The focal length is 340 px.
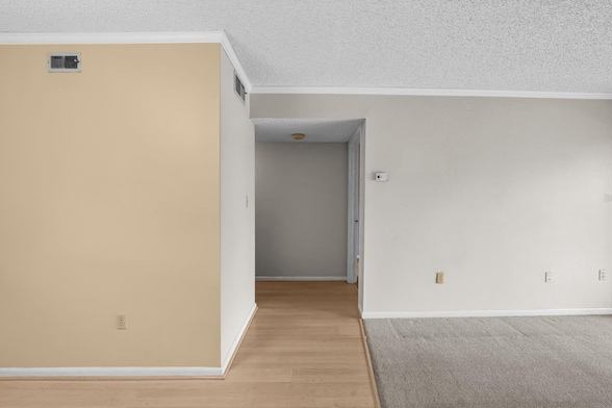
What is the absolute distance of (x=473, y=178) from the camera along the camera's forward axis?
12.1 feet

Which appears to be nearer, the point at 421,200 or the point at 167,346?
the point at 167,346

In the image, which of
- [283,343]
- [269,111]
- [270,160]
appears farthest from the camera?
[270,160]

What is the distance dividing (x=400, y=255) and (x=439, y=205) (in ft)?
2.27

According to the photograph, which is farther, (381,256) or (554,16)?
(381,256)

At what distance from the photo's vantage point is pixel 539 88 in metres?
3.53

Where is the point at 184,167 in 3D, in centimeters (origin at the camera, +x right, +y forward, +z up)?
(-86, 243, 26)

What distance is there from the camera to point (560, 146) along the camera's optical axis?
12.1ft

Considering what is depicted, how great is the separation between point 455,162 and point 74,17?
352 centimetres

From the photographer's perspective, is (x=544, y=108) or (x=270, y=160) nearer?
(x=544, y=108)

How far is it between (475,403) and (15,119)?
3682mm

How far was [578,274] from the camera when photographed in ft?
12.4

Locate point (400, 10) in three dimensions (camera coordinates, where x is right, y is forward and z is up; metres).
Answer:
(0.58, 2.05, 1.18)

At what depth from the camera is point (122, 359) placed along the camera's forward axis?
2.49 meters

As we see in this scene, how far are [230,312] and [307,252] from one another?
271 cm

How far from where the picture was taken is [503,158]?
3679 millimetres

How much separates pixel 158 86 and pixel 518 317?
413 cm

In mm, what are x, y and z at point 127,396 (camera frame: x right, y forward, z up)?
(-1180, 2284, -1269)

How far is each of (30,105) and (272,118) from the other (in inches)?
79.7

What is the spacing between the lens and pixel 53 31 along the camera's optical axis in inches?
92.4

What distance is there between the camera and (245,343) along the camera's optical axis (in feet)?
10.1

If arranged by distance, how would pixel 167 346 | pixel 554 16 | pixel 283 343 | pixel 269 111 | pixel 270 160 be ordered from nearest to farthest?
pixel 554 16
pixel 167 346
pixel 283 343
pixel 269 111
pixel 270 160

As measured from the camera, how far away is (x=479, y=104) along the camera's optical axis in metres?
3.63
